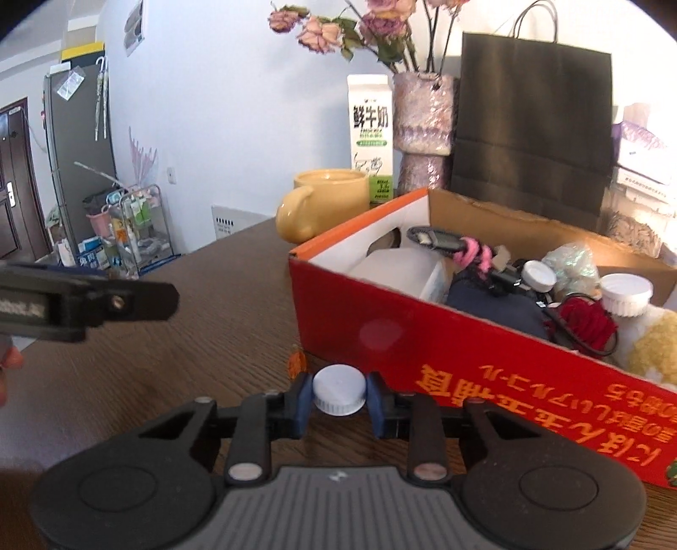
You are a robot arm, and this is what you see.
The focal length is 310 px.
Say the depth of the dark pouch at (495, 306).
(A) 99 millimetres (B) 178 millimetres
(B) 178 millimetres
From this vantage point, how far off is the spot at (226, 220)?
(A) 1151 millimetres (B) 2208 millimetres
(A) 1151 millimetres
Quick one: the spot at (226, 363) or the small white ribbed cap at (339, 393), which is farther out from the camera?
(A) the small white ribbed cap at (339, 393) (B) the spot at (226, 363)
(B) the spot at (226, 363)
How far away does the spot at (583, 203) sit from the point where this was shot?
(A) 93 millimetres (B) 179 millimetres (C) 663 millimetres (D) 345 millimetres
(D) 345 millimetres
Under 81 millimetres from the camera, the red cardboard box at (423, 338)?
(A) No (B) Yes
(A) No
